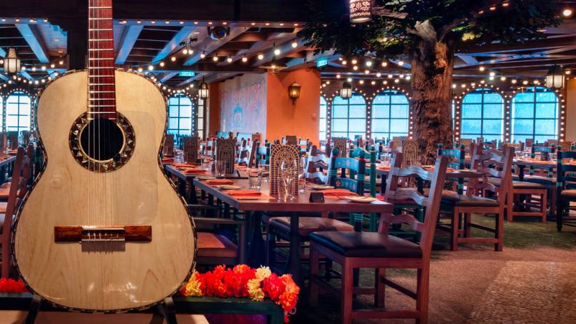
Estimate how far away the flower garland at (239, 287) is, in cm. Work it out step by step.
Edge pixels: (192, 274), (297, 300)
Actual size ≈ 32.5 cm
Apparent size = √((297 - 192)² + (300 - 274)²) = 108 px
Focal length ≈ 600 px
Depth = focal length · actual size / apparent size = 600 · 32.5 / 108 = 180.6 cm
